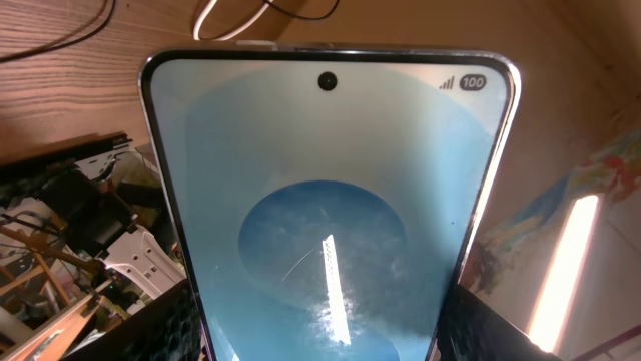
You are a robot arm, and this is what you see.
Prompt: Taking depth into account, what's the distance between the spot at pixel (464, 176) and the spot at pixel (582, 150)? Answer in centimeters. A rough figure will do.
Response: approximately 95cm

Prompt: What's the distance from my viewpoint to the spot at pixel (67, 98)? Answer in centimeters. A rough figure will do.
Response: approximately 40cm

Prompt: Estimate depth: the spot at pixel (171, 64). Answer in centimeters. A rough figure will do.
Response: approximately 6cm

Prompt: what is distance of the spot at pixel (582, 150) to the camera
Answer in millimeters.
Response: approximately 794mm

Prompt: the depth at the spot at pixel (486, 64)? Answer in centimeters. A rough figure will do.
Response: approximately 6cm

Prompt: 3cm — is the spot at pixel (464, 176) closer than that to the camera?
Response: no

